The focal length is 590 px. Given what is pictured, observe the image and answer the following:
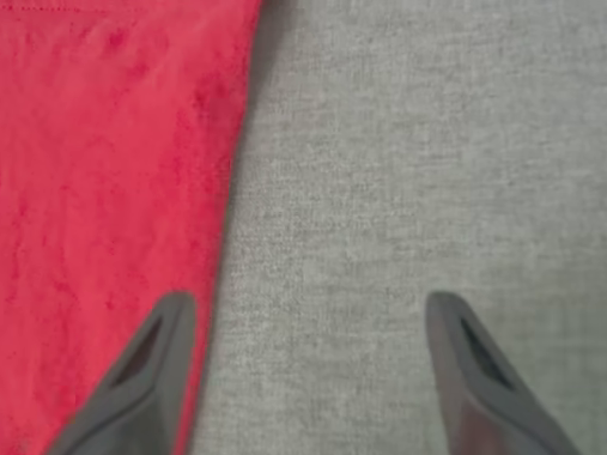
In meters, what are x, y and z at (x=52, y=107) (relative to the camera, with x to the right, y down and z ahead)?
(-0.086, -0.041, 0.203)

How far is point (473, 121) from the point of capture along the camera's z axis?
163 mm

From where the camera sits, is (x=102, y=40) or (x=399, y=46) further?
(x=102, y=40)

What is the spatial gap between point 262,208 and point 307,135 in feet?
0.084

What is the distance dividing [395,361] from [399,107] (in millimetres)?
72

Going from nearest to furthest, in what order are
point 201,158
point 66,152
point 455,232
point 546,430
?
point 546,430 < point 455,232 < point 201,158 < point 66,152

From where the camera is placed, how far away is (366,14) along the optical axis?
0.185 meters

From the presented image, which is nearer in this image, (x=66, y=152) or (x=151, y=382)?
(x=151, y=382)

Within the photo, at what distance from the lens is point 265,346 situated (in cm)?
15.3

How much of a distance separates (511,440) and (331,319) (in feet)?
0.265

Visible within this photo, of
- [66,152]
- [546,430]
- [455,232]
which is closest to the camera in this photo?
[546,430]

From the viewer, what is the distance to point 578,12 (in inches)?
6.62

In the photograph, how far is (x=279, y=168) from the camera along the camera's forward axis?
17.1 cm

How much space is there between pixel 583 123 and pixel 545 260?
39 millimetres

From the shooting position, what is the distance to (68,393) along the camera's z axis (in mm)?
159

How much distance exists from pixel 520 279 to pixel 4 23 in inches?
8.10

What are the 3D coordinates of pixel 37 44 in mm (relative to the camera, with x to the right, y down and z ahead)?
(-97, -66, 216)

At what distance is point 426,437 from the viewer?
13.6cm

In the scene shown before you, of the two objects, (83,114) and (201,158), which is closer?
(201,158)

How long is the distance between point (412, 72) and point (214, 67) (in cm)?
5.9

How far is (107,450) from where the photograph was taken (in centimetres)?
7.3

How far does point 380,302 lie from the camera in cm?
15.0

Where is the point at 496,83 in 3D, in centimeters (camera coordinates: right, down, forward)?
(5.3, -4.0, 16.5)
